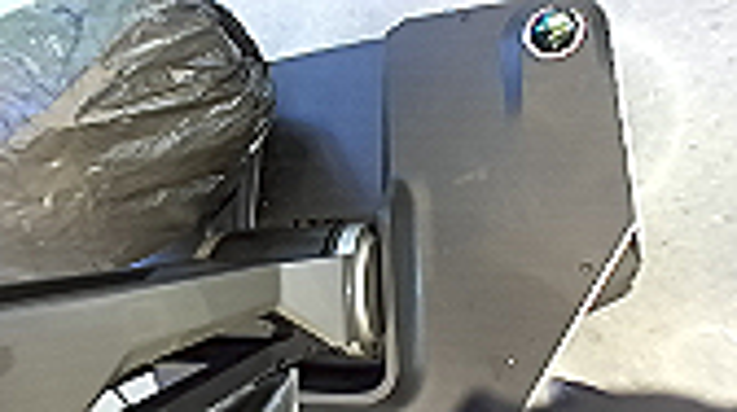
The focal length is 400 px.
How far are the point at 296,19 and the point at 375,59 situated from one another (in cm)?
40.9

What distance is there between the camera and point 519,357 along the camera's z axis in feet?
1.212

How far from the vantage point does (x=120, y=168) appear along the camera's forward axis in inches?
11.62

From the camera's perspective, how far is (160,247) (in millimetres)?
368

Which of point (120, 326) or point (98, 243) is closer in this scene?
point (120, 326)

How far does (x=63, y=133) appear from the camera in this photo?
26.7cm

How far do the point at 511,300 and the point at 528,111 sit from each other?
0.613ft

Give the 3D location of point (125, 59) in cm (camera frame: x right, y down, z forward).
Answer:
(-17.2, -10.5, 28.1)

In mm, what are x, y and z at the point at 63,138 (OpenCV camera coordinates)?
(-206, -46, 269)

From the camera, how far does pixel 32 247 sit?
292 mm

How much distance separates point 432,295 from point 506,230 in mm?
98

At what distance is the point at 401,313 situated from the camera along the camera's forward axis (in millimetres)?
398

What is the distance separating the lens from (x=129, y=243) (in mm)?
330

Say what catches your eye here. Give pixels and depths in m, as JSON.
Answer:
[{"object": "wide plate", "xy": [493, 164], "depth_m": 0.401}]

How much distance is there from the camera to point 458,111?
41.6cm

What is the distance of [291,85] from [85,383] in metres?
0.395

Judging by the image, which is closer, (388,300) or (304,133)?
(388,300)

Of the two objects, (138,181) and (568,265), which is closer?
(138,181)
